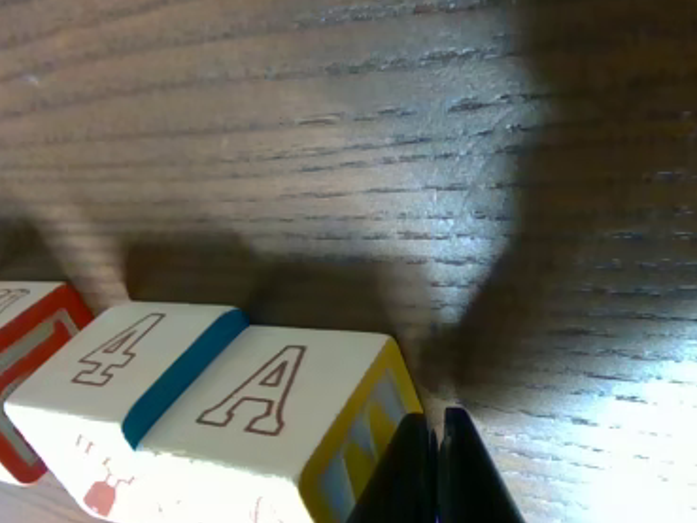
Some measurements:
Of the spot at <65, 414> and the spot at <386, 6>, the one farther from the camera is the spot at <65, 414>.
The spot at <282, 44> lies at roughly 76 mm from the camera.
Relative to the camera, the spot at <652, 78> sits at a depth of 57 mm.
The distance between the camera and the spot at <669, 427> comes out to 82 mm.
The Euclidean distance from the spot at <85, 440> to the spot at <386, 6> measures 78 mm.
Relative to the camera, the spot at <337, 136> sits at a depth of 81 mm.
Judging by eye, the spot at <85, 440> is 99 mm from the camera.
